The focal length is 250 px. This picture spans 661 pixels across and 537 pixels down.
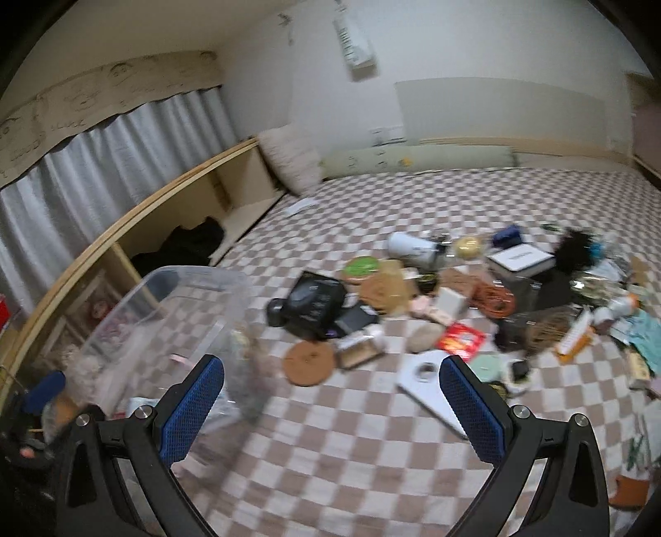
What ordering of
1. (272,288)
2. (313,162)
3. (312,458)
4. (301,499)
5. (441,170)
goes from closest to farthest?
(301,499) < (312,458) < (272,288) < (441,170) < (313,162)

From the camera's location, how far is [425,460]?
0.253 m

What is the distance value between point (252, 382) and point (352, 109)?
119.2 cm

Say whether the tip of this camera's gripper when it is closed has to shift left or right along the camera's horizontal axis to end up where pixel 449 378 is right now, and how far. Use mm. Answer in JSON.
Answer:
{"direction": "right", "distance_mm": 50}

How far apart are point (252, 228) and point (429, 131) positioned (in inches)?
35.43

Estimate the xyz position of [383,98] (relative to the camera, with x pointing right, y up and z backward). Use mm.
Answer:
(232, 848, -921)

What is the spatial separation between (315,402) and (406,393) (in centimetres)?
14.1

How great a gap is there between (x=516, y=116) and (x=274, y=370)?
136.1cm

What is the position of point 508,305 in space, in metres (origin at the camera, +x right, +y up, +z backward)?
(0.293, -0.035, -0.351)

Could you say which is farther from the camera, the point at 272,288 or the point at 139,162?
the point at 139,162

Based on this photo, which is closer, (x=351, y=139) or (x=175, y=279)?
(x=175, y=279)

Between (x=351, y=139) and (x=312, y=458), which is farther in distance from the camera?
(x=351, y=139)

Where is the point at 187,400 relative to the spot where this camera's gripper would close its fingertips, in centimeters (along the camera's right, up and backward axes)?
(-5.3, -0.5, 5.6)

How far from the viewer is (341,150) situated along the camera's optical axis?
45.86 inches

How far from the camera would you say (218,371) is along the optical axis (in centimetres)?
10.3

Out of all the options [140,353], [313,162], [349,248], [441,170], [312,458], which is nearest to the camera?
[312,458]

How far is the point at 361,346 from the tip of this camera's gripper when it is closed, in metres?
0.293

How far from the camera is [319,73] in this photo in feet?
2.947

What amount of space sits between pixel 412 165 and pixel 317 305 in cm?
84.8

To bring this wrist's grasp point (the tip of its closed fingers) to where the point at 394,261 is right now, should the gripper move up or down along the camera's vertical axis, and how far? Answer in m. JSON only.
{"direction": "up", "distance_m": 0.084}

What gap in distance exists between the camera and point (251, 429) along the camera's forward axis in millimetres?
338

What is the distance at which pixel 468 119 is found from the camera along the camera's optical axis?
0.857 metres

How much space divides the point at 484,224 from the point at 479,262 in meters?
0.182

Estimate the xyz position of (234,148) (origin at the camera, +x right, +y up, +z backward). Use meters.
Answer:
(-0.368, 0.513, -0.811)

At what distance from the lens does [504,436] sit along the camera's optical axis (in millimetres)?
56

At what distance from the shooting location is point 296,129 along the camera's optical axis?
101.7 cm

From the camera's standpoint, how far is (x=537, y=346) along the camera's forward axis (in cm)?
29.8
